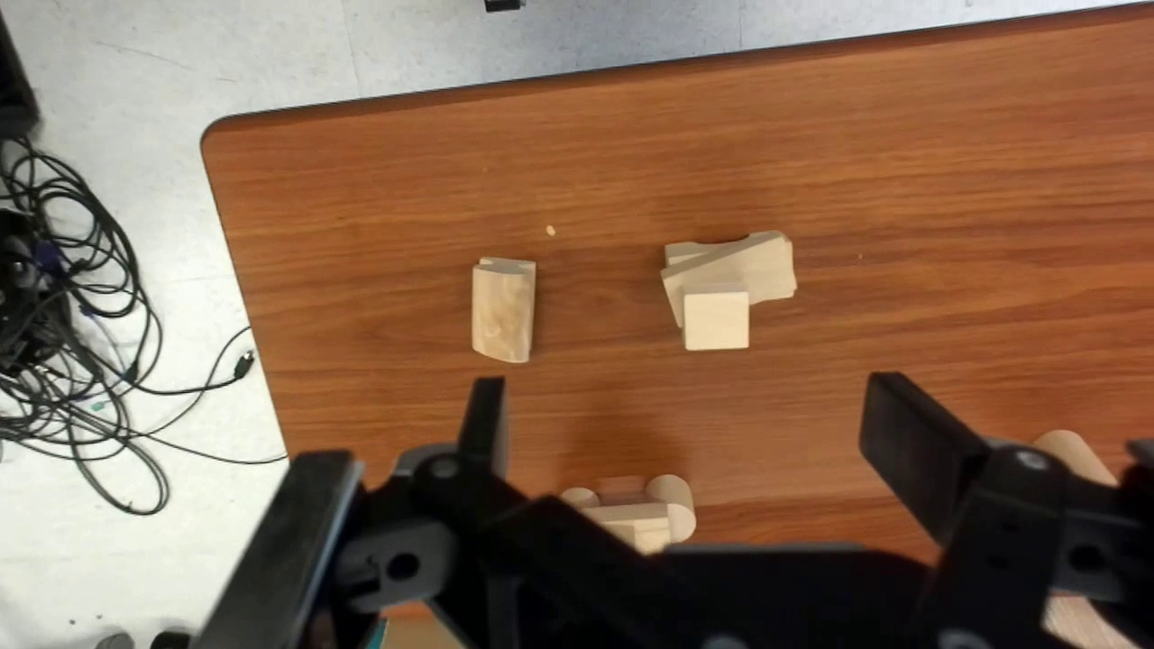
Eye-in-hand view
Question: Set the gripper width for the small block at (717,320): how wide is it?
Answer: Around 3.3 cm across.

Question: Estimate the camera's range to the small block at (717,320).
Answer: The depth is 33.9 cm.

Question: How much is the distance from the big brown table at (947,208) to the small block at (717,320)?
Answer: Best guess: 14.5 cm.

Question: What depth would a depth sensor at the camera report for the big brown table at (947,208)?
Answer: The big brown table at (947,208) sits about 35.9 cm away.

